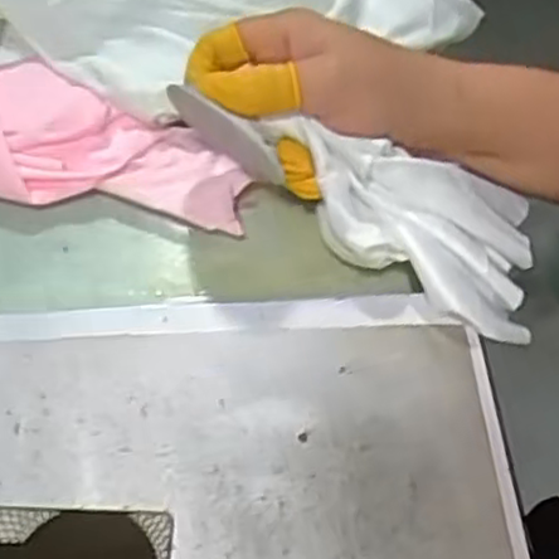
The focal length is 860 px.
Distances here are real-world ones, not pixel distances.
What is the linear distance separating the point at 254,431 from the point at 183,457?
2.9cm

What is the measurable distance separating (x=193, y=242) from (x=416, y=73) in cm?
12.1

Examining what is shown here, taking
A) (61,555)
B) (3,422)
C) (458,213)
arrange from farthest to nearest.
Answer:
1. (458,213)
2. (3,422)
3. (61,555)

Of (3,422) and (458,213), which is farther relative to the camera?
(458,213)

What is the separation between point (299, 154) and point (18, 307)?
0.14 metres

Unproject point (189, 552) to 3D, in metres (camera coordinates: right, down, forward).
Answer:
(-0.031, 0.095, 0.300)

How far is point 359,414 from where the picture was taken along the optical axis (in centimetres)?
33.0

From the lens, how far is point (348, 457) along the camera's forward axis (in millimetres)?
318

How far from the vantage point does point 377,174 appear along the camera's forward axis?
358 millimetres

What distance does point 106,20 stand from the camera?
430 mm

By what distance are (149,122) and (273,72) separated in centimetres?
9.1

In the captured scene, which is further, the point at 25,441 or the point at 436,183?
the point at 436,183

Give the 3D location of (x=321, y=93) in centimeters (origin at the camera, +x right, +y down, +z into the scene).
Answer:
(1.7, -7.6, 35.3)

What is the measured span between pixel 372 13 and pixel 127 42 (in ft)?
0.43

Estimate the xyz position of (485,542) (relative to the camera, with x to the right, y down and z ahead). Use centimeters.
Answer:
(7.2, 9.1, 29.9)

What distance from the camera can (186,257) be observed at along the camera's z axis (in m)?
0.38

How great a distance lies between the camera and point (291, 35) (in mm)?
366

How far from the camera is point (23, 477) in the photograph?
1.042ft

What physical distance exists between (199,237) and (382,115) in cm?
9.8

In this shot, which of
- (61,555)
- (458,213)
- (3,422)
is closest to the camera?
(61,555)

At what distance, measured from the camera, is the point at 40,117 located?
1.340 feet

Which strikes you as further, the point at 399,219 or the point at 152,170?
the point at 152,170

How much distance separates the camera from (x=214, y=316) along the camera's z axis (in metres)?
0.36
